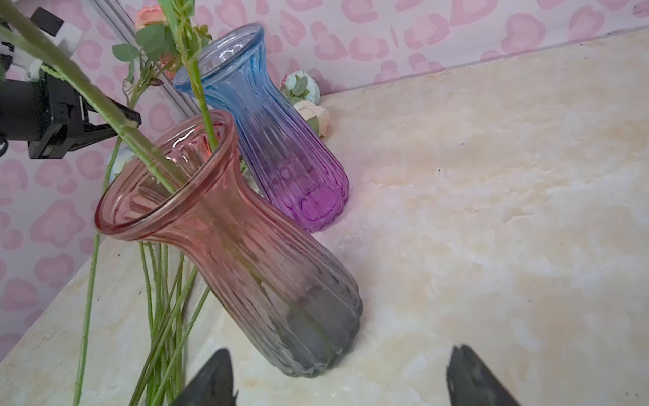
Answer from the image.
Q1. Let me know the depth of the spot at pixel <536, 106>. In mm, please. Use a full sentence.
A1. The distance from the camera to the spot at pixel <536, 106> is 396 millimeters.

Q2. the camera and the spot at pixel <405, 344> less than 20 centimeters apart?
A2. no

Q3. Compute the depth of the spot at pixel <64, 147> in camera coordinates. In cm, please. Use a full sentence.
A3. The spot at pixel <64, 147> is at a depth of 37 centimeters.

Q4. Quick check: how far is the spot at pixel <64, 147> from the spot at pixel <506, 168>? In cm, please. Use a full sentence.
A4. The segment joining the spot at pixel <64, 147> and the spot at pixel <506, 168> has a length of 48 centimeters.

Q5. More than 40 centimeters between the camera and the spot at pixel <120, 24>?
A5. yes

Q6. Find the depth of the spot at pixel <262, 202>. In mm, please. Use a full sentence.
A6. From the lens, the spot at pixel <262, 202> is about 255 millimeters away.

